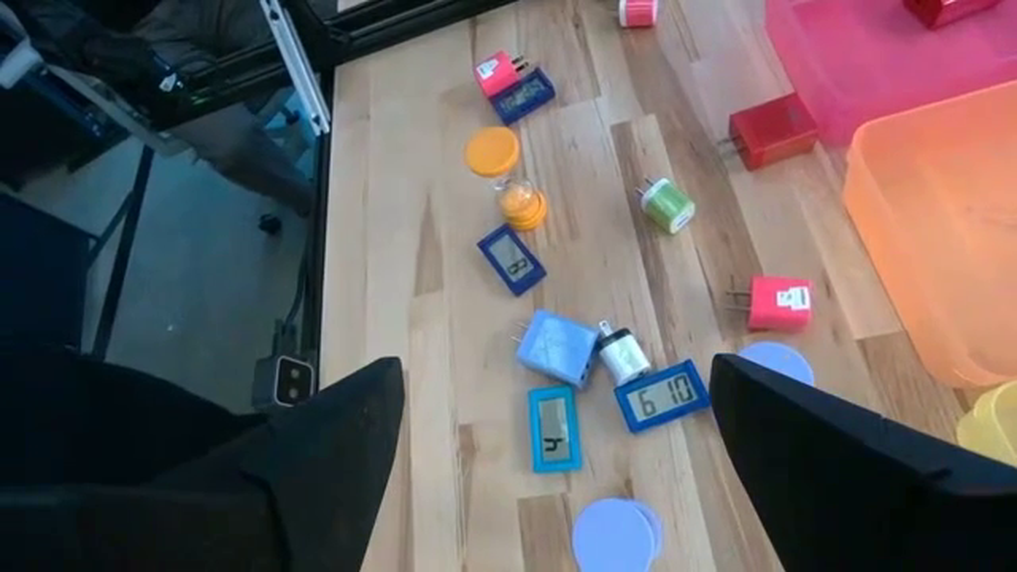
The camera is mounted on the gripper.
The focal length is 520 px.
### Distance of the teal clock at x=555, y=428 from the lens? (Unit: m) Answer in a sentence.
The camera sees the teal clock at x=555, y=428 at a depth of 0.394 m.

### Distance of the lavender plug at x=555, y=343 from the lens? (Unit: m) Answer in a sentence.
The camera sees the lavender plug at x=555, y=343 at a depth of 0.403 m.

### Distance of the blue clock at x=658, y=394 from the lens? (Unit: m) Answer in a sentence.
The camera sees the blue clock at x=658, y=394 at a depth of 0.380 m.

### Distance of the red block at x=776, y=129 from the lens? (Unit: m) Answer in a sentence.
The camera sees the red block at x=776, y=129 at a depth of 0.419 m.

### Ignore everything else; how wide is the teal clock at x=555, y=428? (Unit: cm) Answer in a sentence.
A grasp on the teal clock at x=555, y=428 requires a jaw opening of about 3.8 cm.

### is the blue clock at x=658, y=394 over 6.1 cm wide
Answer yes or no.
No.

